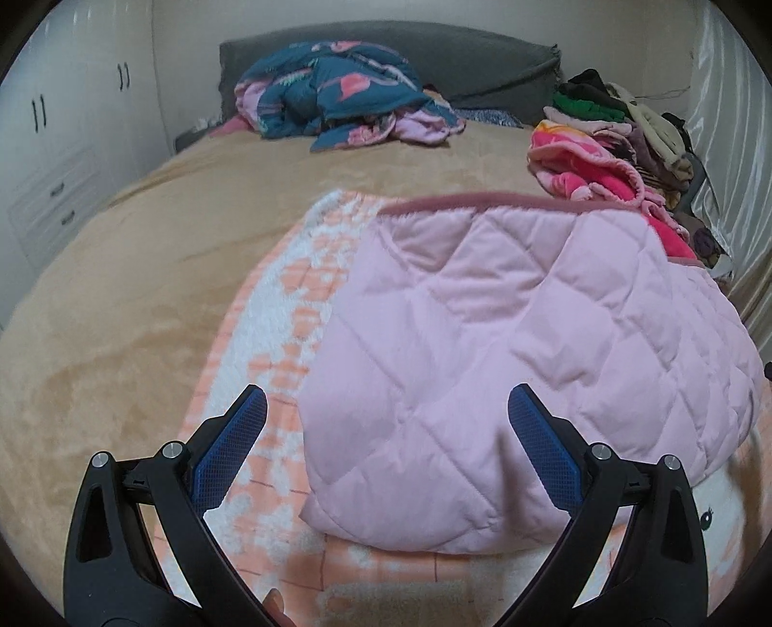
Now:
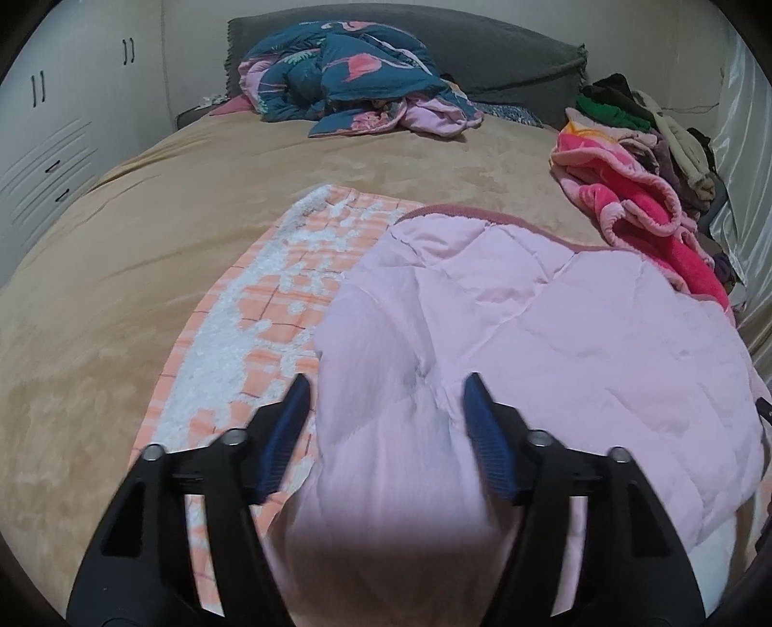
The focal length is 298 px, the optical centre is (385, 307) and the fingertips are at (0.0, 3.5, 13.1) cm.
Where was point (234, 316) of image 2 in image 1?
[277, 287]
